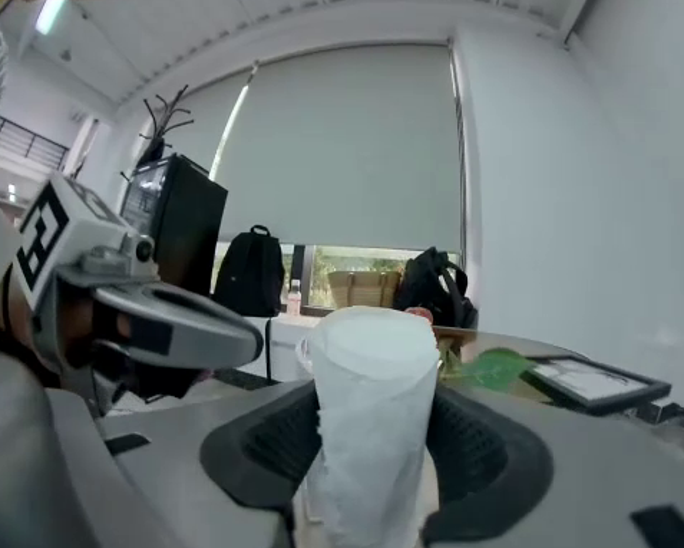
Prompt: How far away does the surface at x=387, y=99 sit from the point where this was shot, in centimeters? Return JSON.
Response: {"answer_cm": 122.1}

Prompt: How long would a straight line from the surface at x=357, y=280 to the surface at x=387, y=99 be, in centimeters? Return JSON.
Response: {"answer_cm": 125.7}

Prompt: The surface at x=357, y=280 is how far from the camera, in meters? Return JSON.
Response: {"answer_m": 0.997}

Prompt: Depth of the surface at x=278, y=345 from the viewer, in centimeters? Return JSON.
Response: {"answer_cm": 101.0}

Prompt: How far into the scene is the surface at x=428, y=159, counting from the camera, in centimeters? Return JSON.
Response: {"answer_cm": 111.6}

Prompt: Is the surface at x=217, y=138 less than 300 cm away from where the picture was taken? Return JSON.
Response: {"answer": true}

